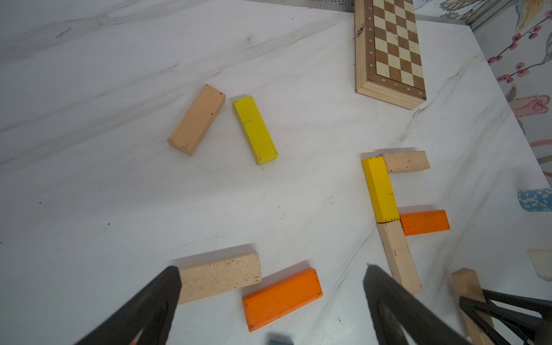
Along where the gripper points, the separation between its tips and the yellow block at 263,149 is 17 cm.
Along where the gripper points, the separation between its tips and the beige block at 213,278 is 7 cm.
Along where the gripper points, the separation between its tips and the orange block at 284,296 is 7 cm.
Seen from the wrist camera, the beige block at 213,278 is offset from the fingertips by 6 cm to the left.
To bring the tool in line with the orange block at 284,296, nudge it right.
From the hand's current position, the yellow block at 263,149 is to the left.
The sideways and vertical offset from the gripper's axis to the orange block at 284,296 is 1 cm to the right and 13 cm down.
